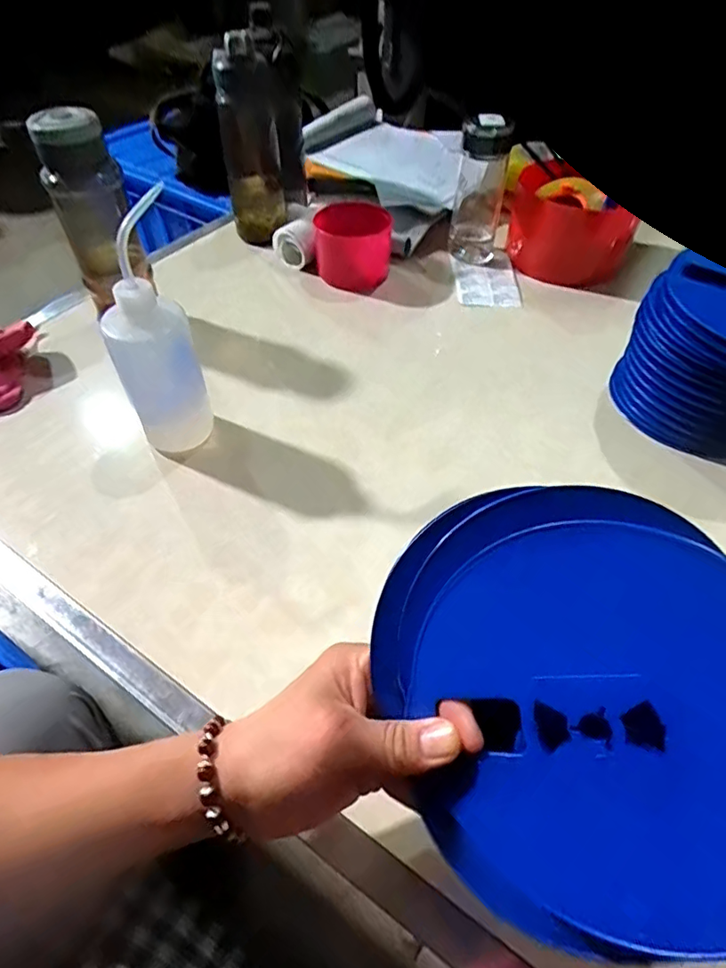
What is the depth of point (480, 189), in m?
0.718
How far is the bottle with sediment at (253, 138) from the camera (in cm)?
75.0
